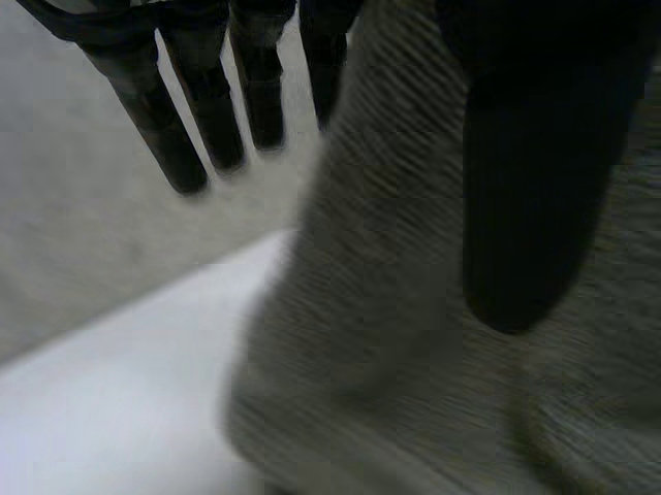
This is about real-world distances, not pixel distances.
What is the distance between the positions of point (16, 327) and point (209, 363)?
1.025 feet

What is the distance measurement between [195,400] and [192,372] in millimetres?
52

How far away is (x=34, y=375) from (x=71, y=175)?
26.5 centimetres

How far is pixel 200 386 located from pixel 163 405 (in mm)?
31

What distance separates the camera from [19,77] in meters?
0.514

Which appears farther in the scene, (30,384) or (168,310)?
(168,310)

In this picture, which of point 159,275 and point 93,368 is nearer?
point 93,368

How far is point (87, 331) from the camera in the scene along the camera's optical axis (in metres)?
0.561

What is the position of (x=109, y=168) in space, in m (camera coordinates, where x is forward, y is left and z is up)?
(0.595, 0.327, 0.122)

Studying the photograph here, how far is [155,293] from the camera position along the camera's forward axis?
638 millimetres

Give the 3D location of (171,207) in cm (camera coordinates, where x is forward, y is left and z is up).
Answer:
(66.7, 26.3, 7.1)

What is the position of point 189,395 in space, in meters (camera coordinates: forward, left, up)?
(0.320, 0.112, -0.115)

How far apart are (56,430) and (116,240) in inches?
12.89

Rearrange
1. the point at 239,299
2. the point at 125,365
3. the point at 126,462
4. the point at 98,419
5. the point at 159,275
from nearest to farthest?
the point at 126,462
the point at 98,419
the point at 125,365
the point at 239,299
the point at 159,275

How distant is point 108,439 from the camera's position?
0.292 meters

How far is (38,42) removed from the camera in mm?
532

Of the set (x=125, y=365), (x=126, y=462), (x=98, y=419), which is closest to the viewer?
(x=126, y=462)

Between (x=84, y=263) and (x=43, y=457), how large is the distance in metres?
0.328

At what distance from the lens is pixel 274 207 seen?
2.769 ft

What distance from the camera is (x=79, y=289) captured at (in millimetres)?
556

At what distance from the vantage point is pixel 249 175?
79.6cm

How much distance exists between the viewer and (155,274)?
0.640 meters

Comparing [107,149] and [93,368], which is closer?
[93,368]
